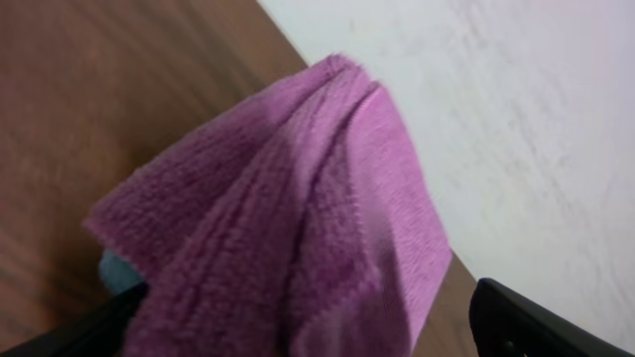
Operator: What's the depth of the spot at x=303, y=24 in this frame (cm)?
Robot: The spot at x=303, y=24 sits about 35.4 centimeters away.
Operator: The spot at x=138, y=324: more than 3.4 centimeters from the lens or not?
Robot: Yes.
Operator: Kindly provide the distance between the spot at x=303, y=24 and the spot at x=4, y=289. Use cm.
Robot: I get 32.9 centimeters.
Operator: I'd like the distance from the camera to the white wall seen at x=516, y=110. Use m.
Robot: That's 0.353 meters.
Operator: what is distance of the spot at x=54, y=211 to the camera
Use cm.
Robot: The camera is 15.4 centimeters from the spot at x=54, y=211.
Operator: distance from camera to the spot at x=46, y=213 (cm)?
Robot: About 15.2 centimeters from the camera.
